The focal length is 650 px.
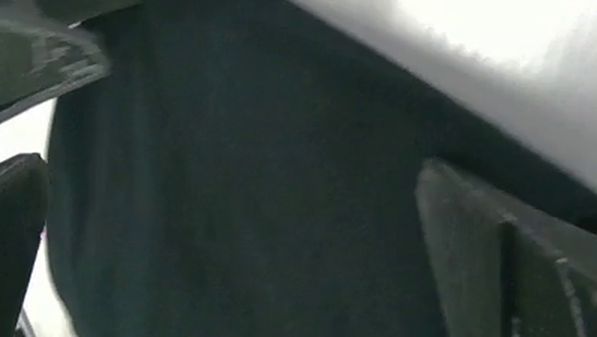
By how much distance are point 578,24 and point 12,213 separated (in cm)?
12.1

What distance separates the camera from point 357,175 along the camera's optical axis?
0.190m

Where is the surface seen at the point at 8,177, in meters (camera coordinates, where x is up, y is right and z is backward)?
(-0.002, -0.057, -0.125)

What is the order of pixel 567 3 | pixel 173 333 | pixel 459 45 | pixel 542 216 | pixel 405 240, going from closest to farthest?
1. pixel 542 216
2. pixel 567 3
3. pixel 459 45
4. pixel 405 240
5. pixel 173 333

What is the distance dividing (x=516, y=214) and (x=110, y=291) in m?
0.263

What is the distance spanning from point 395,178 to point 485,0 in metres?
0.055

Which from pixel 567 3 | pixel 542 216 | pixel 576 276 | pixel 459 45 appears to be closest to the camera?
pixel 576 276

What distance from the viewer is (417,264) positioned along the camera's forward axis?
17.7 cm

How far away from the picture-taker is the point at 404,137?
0.175 meters

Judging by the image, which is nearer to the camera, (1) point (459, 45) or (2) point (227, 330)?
(1) point (459, 45)

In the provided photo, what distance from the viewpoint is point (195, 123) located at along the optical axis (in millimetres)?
258

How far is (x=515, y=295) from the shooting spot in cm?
10.1

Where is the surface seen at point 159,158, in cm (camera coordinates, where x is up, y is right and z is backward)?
(0.5, -6.1, -28.2)

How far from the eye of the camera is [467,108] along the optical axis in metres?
0.159

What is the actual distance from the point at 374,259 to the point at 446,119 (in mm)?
50

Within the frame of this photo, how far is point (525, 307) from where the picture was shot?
0.097 meters

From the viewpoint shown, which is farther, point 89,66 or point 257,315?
point 257,315

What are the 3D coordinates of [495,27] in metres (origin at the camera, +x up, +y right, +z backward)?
(0.032, 0.045, -0.147)

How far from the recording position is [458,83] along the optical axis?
0.159m

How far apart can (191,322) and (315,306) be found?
0.086 meters

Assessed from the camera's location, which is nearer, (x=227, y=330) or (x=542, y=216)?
(x=542, y=216)

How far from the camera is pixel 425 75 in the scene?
0.549 feet

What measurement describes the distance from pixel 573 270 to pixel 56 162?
316 mm
